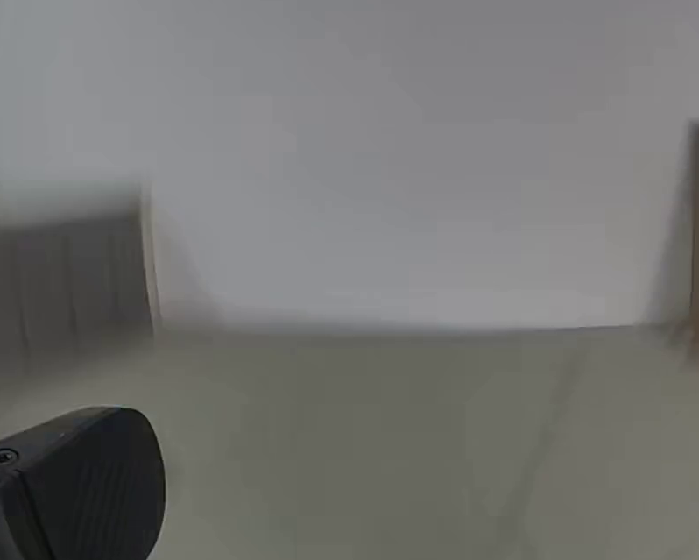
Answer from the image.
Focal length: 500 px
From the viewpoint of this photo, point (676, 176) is 99 centimeters away.
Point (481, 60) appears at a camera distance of 106 centimeters.
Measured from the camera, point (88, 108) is 140 centimeters away.
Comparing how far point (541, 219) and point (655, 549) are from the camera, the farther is point (541, 219).
